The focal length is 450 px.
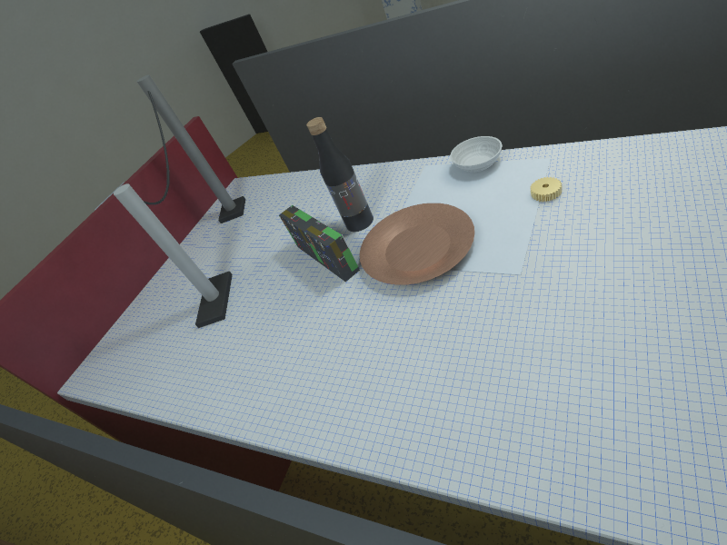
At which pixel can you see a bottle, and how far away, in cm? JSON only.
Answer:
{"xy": [340, 179], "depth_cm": 82.5}

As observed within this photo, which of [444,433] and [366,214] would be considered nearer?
[444,433]

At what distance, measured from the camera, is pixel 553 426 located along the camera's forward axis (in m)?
0.52

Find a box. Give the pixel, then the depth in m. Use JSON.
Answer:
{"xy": [320, 242], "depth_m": 0.771}

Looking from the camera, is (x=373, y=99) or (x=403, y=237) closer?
(x=403, y=237)

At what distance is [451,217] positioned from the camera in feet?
2.68

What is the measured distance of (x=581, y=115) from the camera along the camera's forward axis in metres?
1.07

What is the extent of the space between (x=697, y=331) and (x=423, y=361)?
337 millimetres

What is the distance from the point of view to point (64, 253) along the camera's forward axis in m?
0.89

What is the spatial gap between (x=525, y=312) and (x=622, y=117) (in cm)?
69.1

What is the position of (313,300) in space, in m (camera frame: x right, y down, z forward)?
(-0.091, 0.050, 0.811)

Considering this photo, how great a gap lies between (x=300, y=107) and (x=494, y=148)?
0.66 metres

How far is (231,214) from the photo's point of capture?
3.644 ft

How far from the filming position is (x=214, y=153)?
121.9cm

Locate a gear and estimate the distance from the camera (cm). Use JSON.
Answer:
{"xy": [546, 189], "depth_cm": 77.9}

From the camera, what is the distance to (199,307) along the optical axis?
887mm

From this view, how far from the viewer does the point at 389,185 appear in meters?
0.99

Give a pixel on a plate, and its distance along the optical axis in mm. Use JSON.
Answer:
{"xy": [417, 243], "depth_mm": 812}

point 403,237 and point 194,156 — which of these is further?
point 194,156

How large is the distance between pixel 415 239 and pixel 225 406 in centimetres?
43.0

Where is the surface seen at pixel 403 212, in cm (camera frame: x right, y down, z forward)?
(7.8, -11.7, 86.9)
